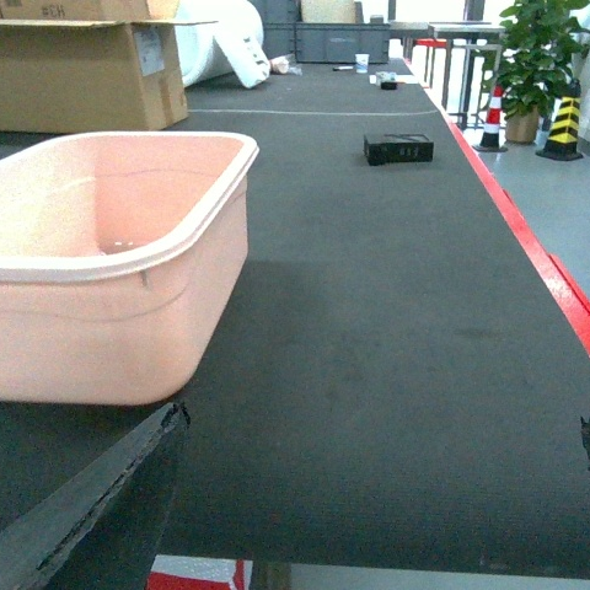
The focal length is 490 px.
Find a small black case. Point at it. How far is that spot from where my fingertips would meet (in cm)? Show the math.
Where the fingertips would meet: at (383, 416), depth ~ 10.1 cm
Small black case: at (398, 148), depth ~ 100.8 cm
Ahead = object depth - fingertip depth = 100.8 - 10.1 = 90.7 cm
Right of the fingertips ~ 11.1 cm
Down from the fingertips ~ -34.5 cm
Straight-line distance = sqrt(ahead**2 + right**2 + down**2) = sqrt(90.7**2 + 11.1**2 + (-34.5)**2) = 97.7 cm
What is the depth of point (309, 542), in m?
0.32
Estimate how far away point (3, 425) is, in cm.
37.1
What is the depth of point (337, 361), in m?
0.44
